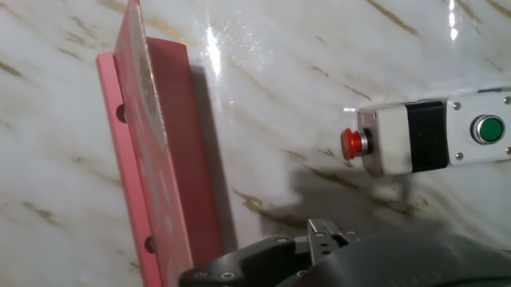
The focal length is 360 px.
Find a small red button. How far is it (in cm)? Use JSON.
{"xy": [350, 138], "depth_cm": 39.5}
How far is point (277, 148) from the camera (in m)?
0.442
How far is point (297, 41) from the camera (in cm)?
42.9
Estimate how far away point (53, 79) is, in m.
0.425
